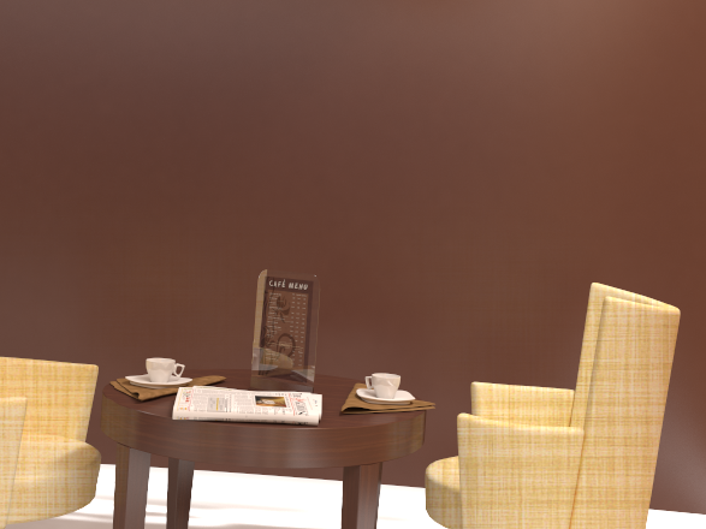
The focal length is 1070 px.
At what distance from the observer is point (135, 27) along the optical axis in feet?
14.2

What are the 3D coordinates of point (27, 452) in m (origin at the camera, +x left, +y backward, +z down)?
(0.90, -3.01, 0.52)

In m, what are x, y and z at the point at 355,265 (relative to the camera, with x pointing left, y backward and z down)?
(-0.01, -4.35, 0.00)

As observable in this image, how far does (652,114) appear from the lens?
4204 millimetres

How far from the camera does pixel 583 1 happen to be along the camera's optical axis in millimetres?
4217

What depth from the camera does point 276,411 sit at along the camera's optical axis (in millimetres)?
2532

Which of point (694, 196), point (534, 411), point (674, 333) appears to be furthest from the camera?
point (694, 196)

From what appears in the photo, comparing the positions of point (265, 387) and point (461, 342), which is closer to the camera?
point (265, 387)

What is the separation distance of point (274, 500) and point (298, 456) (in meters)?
1.97

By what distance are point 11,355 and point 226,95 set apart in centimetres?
137

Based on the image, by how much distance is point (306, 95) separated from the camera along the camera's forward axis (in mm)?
4336

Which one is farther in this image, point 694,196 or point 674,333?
point 694,196

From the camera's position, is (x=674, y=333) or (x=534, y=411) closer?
(x=674, y=333)

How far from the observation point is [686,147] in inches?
165

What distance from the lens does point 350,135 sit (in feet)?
14.2

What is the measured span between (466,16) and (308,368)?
1.95 meters

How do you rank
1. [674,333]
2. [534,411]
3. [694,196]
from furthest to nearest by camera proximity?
1. [694,196]
2. [534,411]
3. [674,333]

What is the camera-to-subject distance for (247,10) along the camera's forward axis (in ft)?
14.2

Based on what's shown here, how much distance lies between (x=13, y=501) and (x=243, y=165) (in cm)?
195

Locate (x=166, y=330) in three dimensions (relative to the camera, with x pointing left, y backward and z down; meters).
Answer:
(0.76, -4.40, 0.27)

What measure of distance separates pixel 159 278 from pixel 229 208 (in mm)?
403

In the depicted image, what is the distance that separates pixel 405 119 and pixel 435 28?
39 centimetres

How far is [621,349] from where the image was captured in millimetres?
2720
